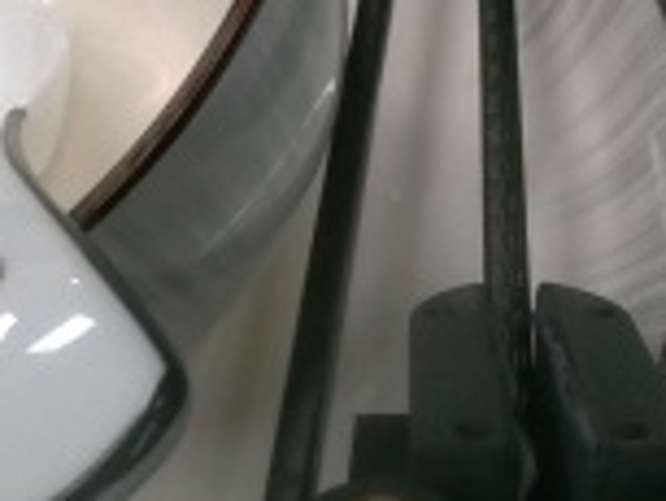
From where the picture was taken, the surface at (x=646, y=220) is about 12 cm away.
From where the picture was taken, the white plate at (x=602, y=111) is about 14 cm away.
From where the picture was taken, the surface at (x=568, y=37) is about 15 cm away.
